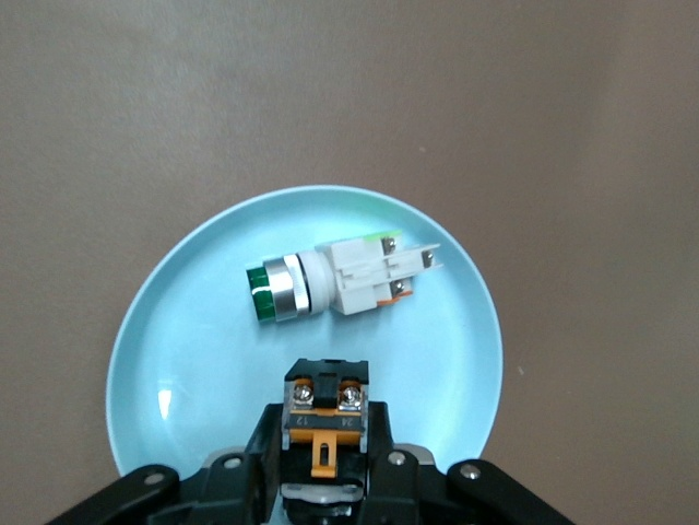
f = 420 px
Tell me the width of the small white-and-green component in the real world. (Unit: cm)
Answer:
3.0 cm
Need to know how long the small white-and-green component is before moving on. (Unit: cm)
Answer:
7.9 cm
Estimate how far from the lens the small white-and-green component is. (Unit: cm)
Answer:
17.5 cm
